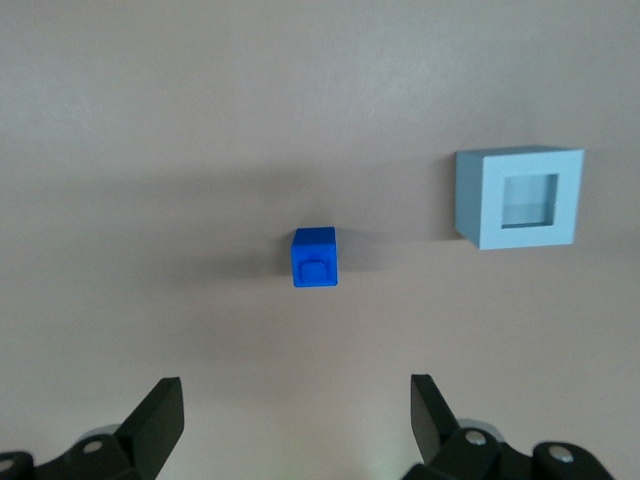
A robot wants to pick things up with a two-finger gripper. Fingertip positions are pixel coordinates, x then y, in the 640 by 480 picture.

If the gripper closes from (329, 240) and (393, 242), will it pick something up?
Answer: No

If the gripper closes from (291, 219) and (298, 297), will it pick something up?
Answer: Yes

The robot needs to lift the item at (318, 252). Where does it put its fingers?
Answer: [[283, 260], [346, 256]]

